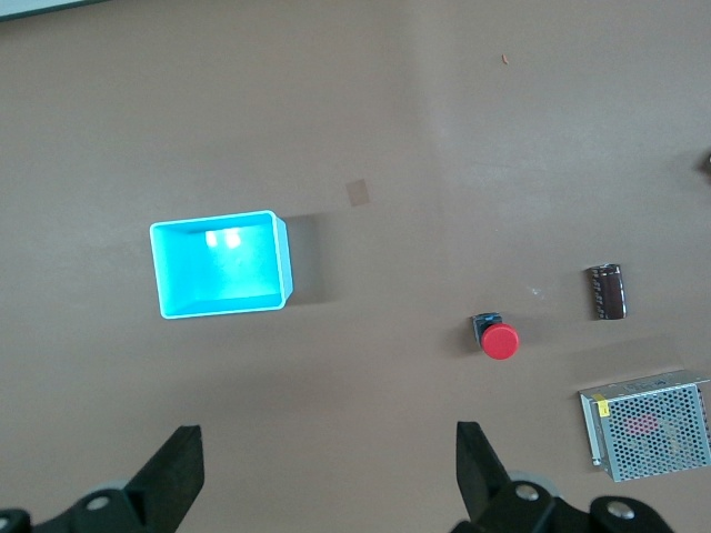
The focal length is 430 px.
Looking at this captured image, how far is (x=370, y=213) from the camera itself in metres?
0.526

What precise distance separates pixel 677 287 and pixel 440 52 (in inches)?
15.48

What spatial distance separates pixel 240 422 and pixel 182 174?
1.072ft

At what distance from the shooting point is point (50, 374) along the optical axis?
1.892ft

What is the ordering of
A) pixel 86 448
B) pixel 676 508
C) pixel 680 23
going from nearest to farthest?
pixel 680 23
pixel 676 508
pixel 86 448

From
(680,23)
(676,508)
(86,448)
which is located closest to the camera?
(680,23)

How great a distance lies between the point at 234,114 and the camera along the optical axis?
0.530m

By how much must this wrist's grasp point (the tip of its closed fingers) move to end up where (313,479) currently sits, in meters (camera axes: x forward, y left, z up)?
(0.393, 0.048, -0.208)

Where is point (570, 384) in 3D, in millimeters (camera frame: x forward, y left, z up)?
(522, -258, -138)

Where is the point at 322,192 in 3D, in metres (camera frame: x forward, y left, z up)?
(0.529, 0.044, 0.097)

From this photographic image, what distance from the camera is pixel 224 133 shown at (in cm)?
53.3

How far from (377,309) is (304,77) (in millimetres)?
296

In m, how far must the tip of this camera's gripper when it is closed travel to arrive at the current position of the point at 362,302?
0.372

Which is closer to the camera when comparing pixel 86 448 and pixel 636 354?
pixel 636 354

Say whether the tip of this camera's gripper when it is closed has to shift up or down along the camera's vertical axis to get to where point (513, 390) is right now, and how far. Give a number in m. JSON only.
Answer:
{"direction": "down", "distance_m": 0.084}

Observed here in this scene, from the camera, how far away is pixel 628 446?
1.596ft

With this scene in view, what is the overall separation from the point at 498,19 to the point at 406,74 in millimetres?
123

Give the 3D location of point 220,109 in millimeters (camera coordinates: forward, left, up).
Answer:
(531, 172, 201)

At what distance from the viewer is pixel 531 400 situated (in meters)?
0.527

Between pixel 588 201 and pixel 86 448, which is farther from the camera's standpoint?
pixel 86 448

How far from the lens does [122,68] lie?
1.763ft

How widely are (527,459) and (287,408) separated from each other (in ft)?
1.011

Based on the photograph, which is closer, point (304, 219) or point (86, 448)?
point (304, 219)

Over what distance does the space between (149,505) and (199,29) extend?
565 millimetres

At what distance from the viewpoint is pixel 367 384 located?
54.2 centimetres

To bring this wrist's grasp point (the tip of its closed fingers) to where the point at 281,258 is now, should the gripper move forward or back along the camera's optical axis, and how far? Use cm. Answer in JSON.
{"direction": "forward", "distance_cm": 32.2}

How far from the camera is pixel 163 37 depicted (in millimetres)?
530
